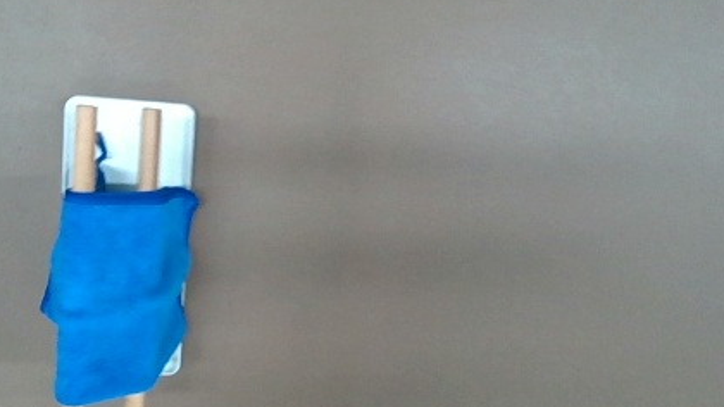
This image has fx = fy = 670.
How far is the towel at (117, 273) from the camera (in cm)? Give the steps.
Real span ≈ 15.0 cm
Edges: (106, 399), (125, 192)
Span in pixels = √((125 − 106)² + (399 − 192)²) = 208 px
Depth = focal length × real span / span in pixels = 670 × 15.0 / 208 = 48.3 cm
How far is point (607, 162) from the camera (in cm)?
64.4
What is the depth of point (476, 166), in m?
0.625
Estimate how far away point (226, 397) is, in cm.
62.3
